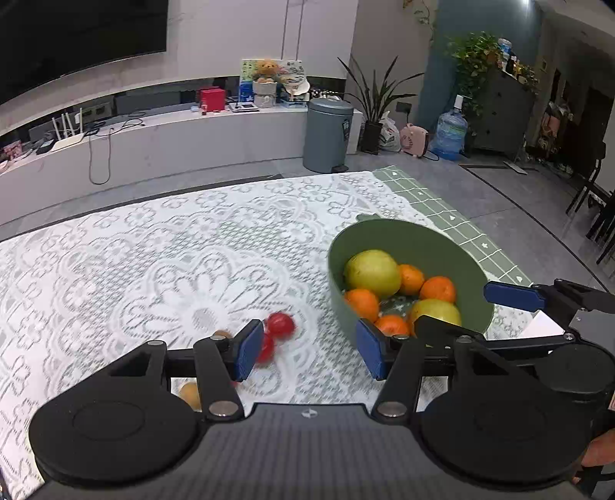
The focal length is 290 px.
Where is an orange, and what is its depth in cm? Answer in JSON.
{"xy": [364, 302], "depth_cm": 29.9}
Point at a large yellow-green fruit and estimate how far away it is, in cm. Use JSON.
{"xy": [372, 269], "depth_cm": 32.3}
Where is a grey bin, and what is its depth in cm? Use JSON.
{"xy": [329, 117], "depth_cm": 137.3}
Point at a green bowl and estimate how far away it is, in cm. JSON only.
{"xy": [417, 245], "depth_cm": 36.9}
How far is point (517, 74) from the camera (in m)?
2.055
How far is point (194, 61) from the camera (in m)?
1.262
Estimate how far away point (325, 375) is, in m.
0.279
